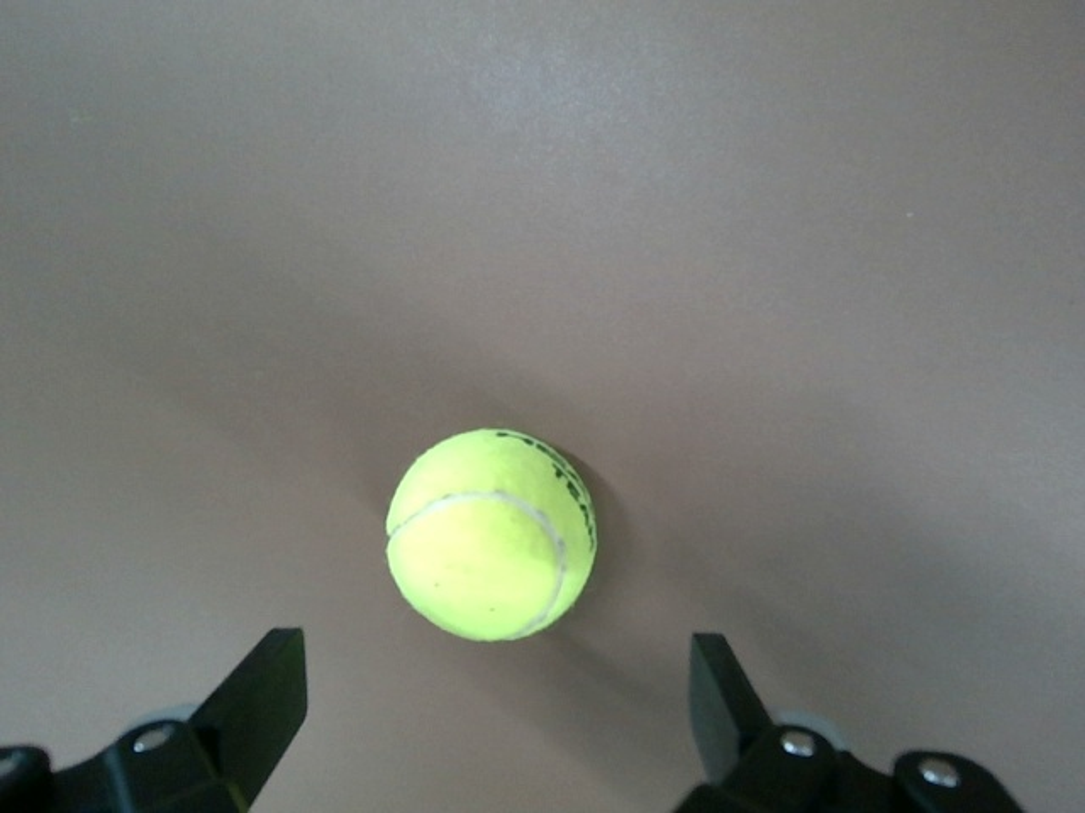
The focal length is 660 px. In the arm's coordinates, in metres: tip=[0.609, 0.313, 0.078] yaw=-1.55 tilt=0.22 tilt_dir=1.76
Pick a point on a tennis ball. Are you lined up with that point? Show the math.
Tennis ball: at (492, 517)
Spot straight below the gripper: (520, 616)
Gap right in the picture ≈ -0.006 m
Gap up in the picture ≈ 0.029 m
Picture right, in the arm's axes = (cos(yaw), sin(yaw)) = (cos(-1.55), sin(-1.55)) = (0.021, -1.000)
Picture up, in the arm's axes = (-sin(yaw), cos(yaw)) = (1.000, 0.021)
Move = gap right × picture right + gap up × picture up = -0.006 × (0.021, -1.000) + 0.029 × (1.000, 0.021) = (0.029, 0.007) m
Goal = tip + move = (0.609, 0.313) + (0.029, 0.007) = (0.638, 0.320) m
Distance to move = √(0.029² + 0.007²) = 0.030 m
Lined up (within 0.02 m)? 0.030 ≥ 0.02, so no
